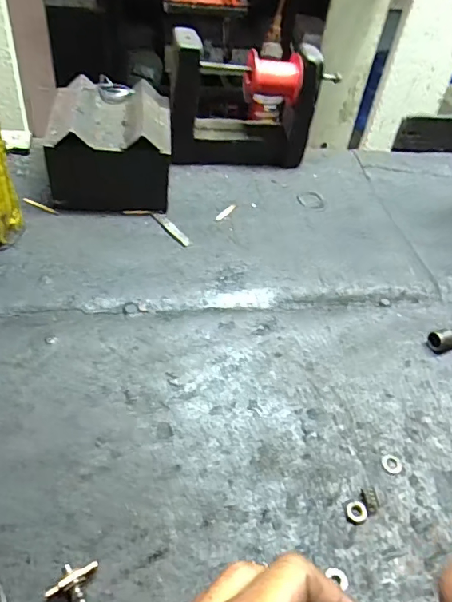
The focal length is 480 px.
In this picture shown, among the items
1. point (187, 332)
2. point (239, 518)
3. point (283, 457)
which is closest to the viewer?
point (239, 518)

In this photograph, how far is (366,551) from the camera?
0.994 feet

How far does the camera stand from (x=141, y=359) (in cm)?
38.7

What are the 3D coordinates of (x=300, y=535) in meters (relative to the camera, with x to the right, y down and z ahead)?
(0.048, 0.150, 0.308)

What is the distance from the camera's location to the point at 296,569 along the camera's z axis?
0.212 m

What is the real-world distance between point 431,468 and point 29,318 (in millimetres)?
335

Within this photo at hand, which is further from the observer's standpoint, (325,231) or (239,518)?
(325,231)

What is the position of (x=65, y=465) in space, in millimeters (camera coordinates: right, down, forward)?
(-108, 111, 323)

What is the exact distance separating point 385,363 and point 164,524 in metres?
0.222

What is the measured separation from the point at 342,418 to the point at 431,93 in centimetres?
62.3

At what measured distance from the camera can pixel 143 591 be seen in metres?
0.279

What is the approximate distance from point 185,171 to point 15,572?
44.3 centimetres

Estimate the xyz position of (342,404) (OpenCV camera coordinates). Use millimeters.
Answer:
(92, 81, 378)

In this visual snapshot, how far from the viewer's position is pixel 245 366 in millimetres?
395

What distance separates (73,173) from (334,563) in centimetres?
40.0

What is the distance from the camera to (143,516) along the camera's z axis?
30.7cm

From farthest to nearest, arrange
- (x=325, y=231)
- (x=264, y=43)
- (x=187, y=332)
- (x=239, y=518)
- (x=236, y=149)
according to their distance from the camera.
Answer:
(x=264, y=43), (x=236, y=149), (x=325, y=231), (x=187, y=332), (x=239, y=518)

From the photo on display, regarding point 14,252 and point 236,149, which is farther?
point 236,149

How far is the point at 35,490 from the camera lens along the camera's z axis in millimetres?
311

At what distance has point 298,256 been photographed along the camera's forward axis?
49.6 centimetres

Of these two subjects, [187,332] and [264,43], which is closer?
[187,332]

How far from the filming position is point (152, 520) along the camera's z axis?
1.005 feet

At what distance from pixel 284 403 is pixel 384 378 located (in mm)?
91
